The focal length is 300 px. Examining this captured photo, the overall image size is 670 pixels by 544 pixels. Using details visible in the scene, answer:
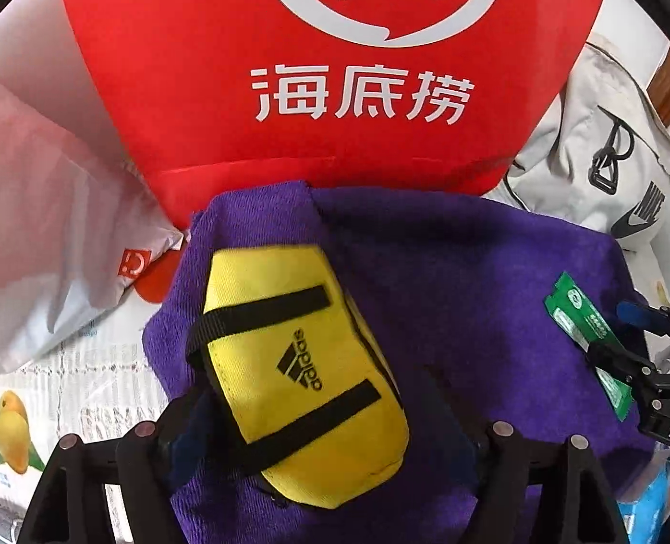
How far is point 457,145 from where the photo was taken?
0.454 feet

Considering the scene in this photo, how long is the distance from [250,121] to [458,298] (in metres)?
0.146

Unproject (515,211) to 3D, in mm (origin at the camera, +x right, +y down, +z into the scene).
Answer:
(118, -41, 164)

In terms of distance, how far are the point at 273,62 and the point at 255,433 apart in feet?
0.441

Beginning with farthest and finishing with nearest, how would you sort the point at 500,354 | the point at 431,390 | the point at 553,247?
the point at 553,247
the point at 500,354
the point at 431,390

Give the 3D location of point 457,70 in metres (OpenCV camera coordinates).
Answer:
(0.053, -0.087, 0.096)

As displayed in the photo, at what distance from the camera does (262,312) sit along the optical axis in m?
0.110

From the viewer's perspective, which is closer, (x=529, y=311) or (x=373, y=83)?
(x=373, y=83)

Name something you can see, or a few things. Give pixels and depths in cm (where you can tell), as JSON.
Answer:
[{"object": "purple towel", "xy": [463, 303], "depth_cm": 16.4}, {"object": "white plastic bag", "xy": [26, 227]}, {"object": "packet", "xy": [588, 337]}]

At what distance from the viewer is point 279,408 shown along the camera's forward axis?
9.7 centimetres

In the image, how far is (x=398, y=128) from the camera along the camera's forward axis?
126 mm

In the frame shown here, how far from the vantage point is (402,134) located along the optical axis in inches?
5.09

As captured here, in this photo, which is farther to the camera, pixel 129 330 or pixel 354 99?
pixel 129 330

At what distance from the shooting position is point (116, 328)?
5.37 inches

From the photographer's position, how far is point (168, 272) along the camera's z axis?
15.7 cm

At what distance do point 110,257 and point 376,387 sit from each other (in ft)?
0.516

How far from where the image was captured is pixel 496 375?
0.482 feet

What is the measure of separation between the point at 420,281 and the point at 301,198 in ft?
0.264
